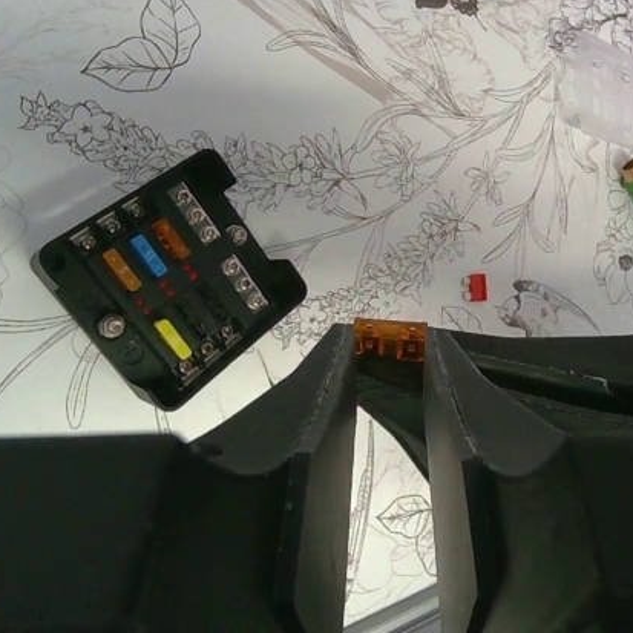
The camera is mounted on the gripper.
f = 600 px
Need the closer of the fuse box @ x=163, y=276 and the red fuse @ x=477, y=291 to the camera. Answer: fuse box
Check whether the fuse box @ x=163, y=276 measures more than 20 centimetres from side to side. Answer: no
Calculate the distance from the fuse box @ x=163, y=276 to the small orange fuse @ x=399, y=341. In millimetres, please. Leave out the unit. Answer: 151
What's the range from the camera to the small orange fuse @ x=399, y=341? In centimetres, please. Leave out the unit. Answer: 15.0
